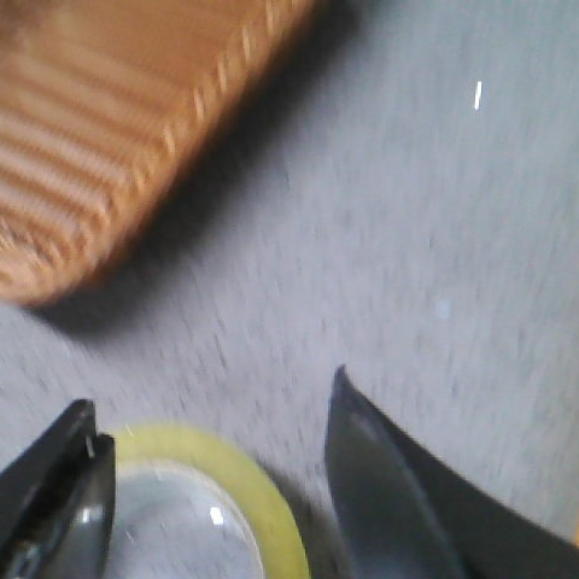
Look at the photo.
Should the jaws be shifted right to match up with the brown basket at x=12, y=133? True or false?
False
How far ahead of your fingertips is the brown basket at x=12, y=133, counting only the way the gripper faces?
Measured along the approach axis, the fingertips are short of the brown basket at x=12, y=133 by 12.3 inches.
